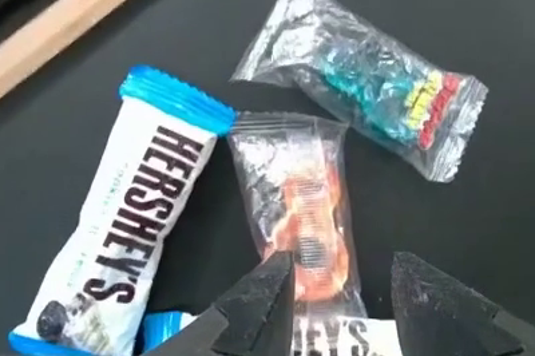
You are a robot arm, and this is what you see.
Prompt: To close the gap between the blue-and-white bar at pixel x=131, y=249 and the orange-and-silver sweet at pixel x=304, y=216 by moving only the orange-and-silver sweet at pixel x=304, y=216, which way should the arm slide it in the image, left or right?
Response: left

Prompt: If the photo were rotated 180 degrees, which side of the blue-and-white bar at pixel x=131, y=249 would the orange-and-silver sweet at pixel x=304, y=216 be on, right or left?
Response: left

